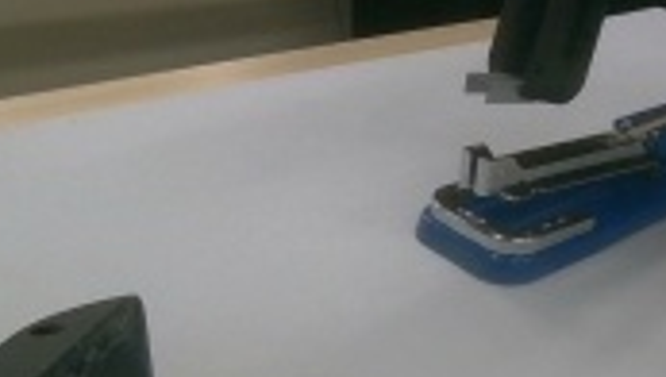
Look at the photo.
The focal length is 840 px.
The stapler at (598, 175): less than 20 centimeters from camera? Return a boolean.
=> false
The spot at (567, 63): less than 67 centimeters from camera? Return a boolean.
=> true
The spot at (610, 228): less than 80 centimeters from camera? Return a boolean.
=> true
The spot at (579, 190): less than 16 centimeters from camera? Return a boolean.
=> false
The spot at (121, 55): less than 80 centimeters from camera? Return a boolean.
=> false
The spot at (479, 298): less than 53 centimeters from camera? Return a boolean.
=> true
